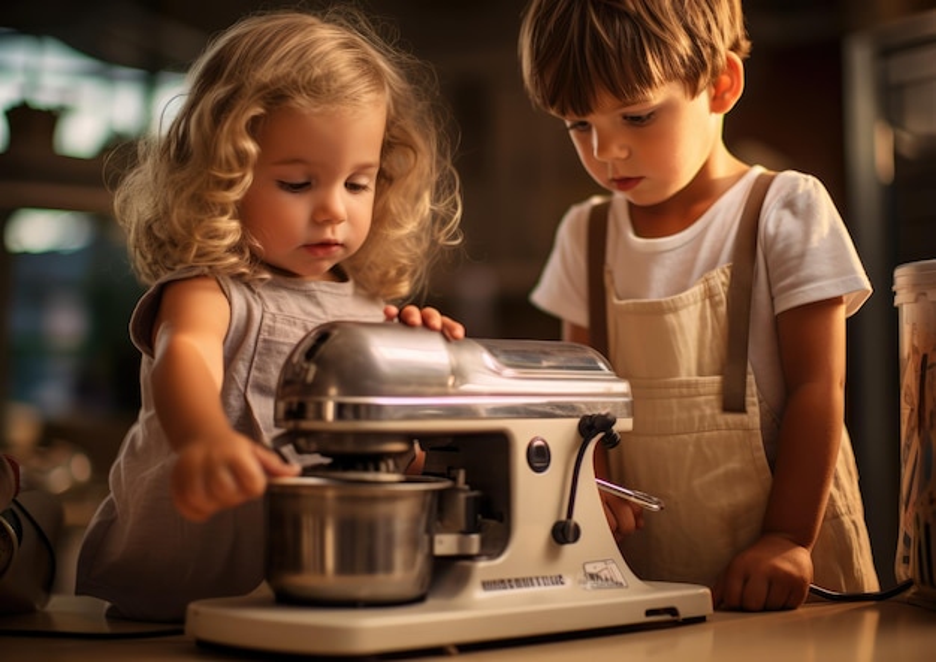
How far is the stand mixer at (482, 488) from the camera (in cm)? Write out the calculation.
Edge pixels: (188, 606), (711, 606)
True size ≈ 37.1 cm
Size in the image = 711 − 188 = 523 px
Focal length ≈ 1160 px
Distance from the camera = focal length × true size ÷ size in the image = 1160 × 37.1 ÷ 523 = 82.3 cm
